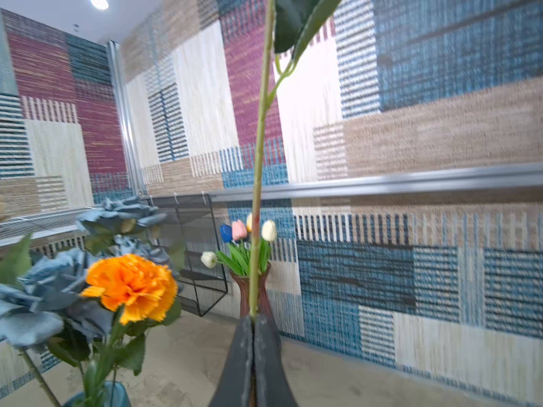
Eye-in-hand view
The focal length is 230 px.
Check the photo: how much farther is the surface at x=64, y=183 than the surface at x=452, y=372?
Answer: Approximately 18.6 cm.
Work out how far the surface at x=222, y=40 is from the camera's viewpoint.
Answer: Approximately 58.2 cm.
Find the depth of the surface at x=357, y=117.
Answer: Approximately 48.6 cm.
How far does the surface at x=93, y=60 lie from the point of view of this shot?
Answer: Approximately 75.2 cm.
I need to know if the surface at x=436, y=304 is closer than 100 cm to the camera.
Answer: Yes.
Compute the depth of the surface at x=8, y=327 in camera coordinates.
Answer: Approximately 16.8 cm.
